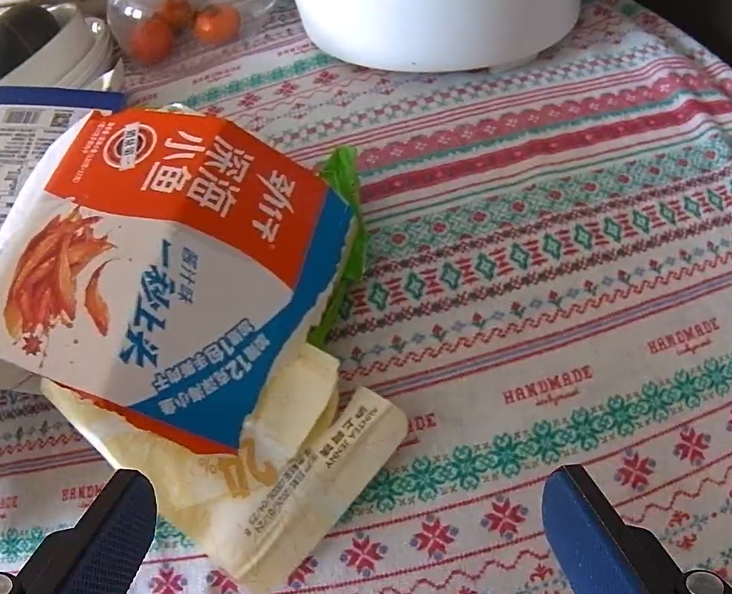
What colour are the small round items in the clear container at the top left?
Orange-red
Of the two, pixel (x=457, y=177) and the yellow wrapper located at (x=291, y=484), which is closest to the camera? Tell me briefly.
Should be the yellow wrapper located at (x=291, y=484).
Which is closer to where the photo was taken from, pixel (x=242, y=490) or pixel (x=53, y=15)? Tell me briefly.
That would be pixel (x=242, y=490).
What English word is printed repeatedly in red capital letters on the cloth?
HANDMADE
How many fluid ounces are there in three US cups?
There are 24 US fluid ounces in three US cups.
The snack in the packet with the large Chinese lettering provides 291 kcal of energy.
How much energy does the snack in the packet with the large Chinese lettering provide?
291 kcal
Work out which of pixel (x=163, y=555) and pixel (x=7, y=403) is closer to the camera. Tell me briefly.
Pretty sure it's pixel (x=163, y=555).
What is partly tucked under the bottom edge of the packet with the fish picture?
A pale yellow wrapper
